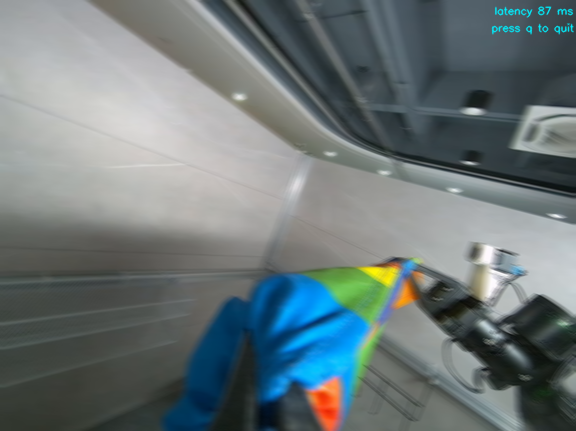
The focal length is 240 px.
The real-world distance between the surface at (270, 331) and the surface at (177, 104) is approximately 619 millimeters.
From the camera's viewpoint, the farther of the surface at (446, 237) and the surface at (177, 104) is the surface at (446, 237).
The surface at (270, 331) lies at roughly 86 millimeters from the camera.
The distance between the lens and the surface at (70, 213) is 470 millimeters.
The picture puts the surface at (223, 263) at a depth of 880 millimeters.
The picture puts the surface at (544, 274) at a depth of 657 millimeters.
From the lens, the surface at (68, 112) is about 414 millimeters away.
